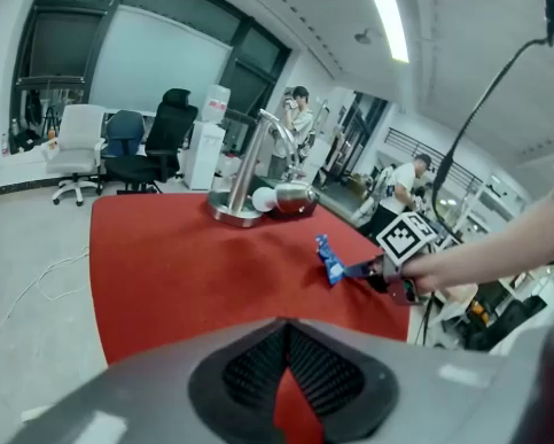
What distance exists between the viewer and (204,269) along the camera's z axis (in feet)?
0.83

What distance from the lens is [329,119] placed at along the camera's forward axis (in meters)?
3.16

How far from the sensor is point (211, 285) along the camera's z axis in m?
0.23

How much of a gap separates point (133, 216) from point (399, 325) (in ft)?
1.94

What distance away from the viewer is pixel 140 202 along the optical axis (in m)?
0.32

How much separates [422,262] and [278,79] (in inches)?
140.56

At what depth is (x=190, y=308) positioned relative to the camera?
0.622ft

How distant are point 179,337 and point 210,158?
228.3 centimetres

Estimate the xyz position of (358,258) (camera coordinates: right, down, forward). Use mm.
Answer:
(251, 112, 493)

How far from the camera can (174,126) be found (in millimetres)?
1318

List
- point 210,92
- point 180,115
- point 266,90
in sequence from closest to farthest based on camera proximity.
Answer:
point 180,115 < point 210,92 < point 266,90

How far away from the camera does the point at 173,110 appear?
1307 mm

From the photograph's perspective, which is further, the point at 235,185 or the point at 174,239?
the point at 235,185

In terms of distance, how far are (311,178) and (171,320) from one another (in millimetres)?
3805

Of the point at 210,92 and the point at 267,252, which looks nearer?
the point at 267,252

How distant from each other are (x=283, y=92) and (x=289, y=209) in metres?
3.19

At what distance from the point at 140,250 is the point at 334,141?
4.63m

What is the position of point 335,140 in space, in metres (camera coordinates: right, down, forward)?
(1.453, -2.072, 4.036)

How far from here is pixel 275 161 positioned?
2.83 metres

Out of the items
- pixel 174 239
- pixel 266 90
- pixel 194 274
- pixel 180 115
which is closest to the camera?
pixel 194 274

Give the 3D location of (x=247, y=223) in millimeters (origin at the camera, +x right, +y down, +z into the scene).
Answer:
(-70, 2, 401)

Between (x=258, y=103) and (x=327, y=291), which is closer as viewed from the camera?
(x=327, y=291)

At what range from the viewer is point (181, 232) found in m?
0.30
